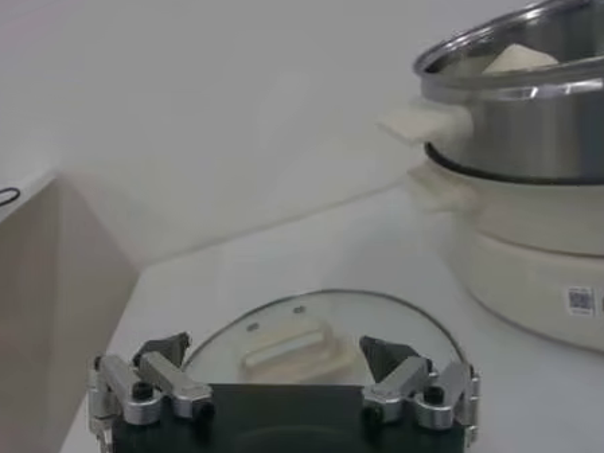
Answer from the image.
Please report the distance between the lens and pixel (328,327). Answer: 37.5 cm
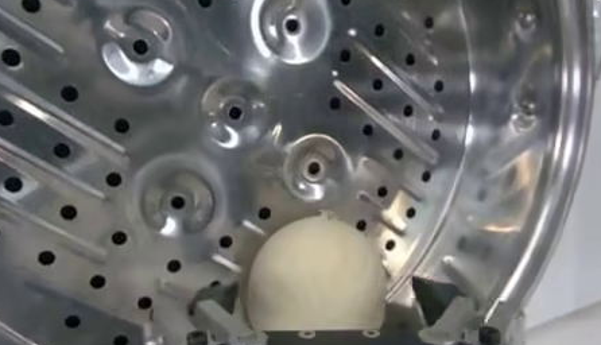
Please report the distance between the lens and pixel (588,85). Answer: 19.9 cm
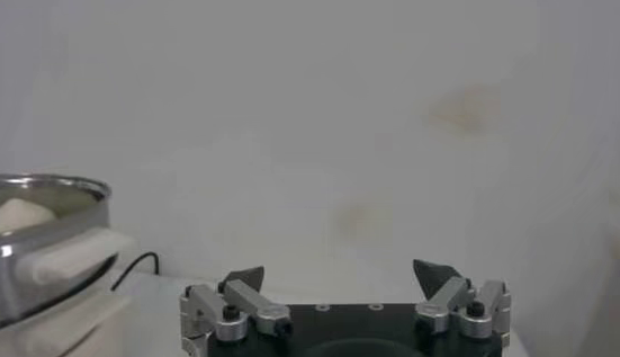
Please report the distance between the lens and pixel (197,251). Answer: 65.4 cm
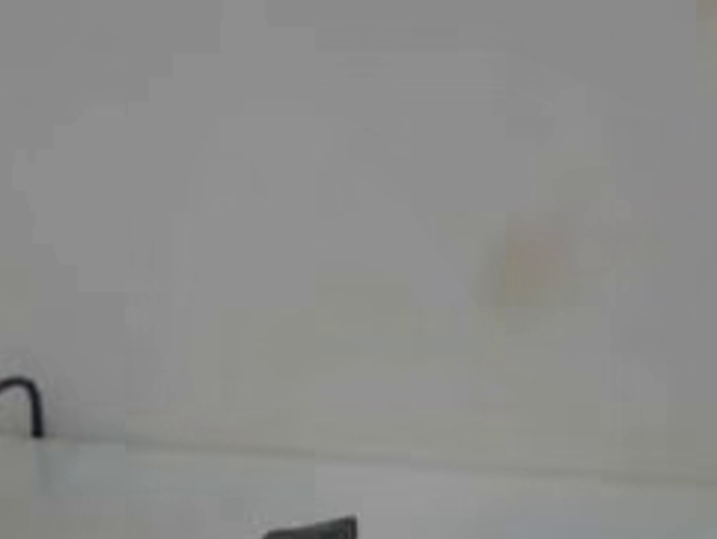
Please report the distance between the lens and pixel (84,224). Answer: 68.9 cm
